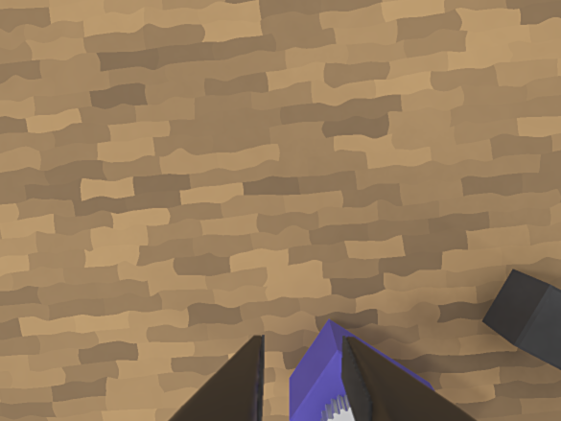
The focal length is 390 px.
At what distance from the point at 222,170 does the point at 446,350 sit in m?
0.15

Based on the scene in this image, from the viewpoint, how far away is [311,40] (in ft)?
0.65

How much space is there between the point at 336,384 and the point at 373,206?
3.43 inches

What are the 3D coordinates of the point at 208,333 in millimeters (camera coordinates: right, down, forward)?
(-39, 66, 213)

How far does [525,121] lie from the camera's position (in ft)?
0.65

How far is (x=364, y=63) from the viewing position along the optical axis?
0.650ft

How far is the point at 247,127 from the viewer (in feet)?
0.66

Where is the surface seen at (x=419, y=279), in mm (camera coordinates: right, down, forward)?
(73, 36, 208)

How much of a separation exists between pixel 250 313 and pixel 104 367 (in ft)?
0.28

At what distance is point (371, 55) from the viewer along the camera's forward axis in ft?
0.65

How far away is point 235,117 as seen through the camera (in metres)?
0.20

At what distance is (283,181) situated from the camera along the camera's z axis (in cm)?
20.4

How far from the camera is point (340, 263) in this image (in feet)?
0.68

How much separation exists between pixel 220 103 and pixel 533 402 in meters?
0.23
